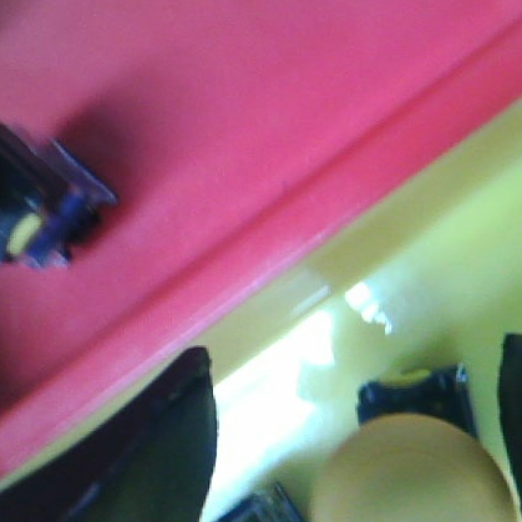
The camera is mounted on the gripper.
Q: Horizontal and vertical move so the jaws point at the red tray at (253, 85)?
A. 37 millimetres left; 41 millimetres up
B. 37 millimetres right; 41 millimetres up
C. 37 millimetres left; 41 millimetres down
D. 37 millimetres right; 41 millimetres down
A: A
